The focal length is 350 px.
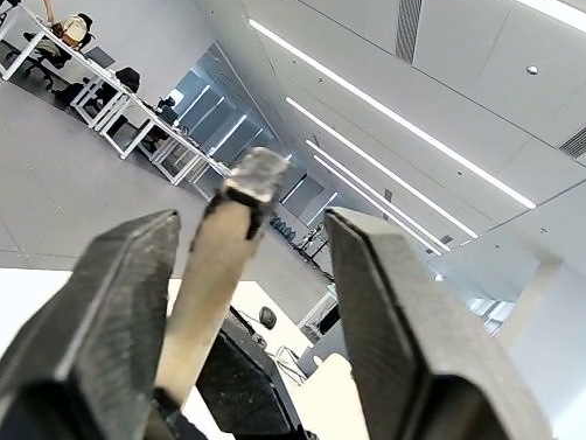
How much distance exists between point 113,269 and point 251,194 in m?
0.04

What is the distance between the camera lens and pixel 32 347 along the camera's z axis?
0.05m

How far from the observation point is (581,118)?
2206 mm

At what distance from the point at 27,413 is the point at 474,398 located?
65mm

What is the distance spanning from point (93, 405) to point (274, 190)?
0.06 meters

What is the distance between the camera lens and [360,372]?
75 millimetres

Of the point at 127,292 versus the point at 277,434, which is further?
the point at 277,434

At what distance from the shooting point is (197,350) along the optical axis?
0.11 m

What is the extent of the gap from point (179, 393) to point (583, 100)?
270.4 centimetres

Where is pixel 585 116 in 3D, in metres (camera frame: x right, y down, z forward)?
(1.709, -0.611, 2.168)

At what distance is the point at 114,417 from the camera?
0.203 feet

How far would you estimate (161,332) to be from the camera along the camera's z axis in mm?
84

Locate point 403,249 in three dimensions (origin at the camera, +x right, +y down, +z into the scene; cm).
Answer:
(2.2, 0.6, 7.2)

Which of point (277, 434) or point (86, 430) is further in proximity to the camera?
point (277, 434)

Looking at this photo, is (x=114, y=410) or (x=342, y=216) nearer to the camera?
(x=114, y=410)

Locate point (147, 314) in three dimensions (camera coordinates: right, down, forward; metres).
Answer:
(-0.031, 0.020, 0.075)

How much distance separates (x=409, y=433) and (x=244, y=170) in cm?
7.0

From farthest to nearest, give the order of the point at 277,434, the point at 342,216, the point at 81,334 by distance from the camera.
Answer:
the point at 277,434 > the point at 342,216 > the point at 81,334

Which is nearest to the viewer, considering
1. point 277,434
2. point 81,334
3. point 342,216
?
point 81,334

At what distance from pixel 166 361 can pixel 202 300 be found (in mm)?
25

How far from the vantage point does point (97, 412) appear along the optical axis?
0.06m

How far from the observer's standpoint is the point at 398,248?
72mm

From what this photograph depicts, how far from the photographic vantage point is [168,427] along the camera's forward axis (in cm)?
12.2
